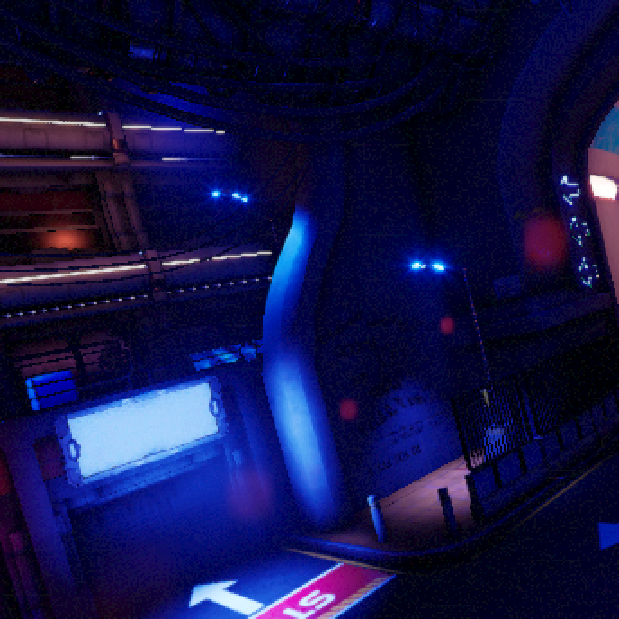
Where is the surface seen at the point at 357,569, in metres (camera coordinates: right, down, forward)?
(1.05, 5.56, 11.80)

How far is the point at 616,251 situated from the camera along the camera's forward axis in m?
22.0

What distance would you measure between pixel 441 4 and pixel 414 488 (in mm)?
12335

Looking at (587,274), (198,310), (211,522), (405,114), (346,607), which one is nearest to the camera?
(346,607)

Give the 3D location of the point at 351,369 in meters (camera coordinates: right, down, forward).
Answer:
(1.26, 1.71, 15.87)

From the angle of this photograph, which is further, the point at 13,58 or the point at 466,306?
the point at 466,306

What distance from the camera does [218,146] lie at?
23.2m

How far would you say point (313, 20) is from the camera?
44.2 ft

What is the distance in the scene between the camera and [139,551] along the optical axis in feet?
47.2

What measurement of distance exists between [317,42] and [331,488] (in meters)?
10.3

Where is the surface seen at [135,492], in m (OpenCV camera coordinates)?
(-4.10, 4.51, 14.57)

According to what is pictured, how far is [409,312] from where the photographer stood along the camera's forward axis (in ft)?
57.5

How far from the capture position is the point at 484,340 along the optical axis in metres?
16.8

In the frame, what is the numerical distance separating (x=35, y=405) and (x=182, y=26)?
8764 mm

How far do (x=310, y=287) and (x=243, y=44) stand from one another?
5.66 metres

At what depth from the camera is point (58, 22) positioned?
10.3 meters

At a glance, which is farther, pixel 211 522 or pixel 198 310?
pixel 198 310

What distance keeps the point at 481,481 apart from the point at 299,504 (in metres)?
5.14

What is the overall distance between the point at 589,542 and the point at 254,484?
8.98 m

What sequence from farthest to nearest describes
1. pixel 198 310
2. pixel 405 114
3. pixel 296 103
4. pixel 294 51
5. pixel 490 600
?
pixel 198 310
pixel 296 103
pixel 405 114
pixel 294 51
pixel 490 600

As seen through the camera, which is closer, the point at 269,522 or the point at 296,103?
the point at 269,522

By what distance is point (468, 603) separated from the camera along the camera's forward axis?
8.99 meters

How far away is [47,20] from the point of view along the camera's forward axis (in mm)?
10254
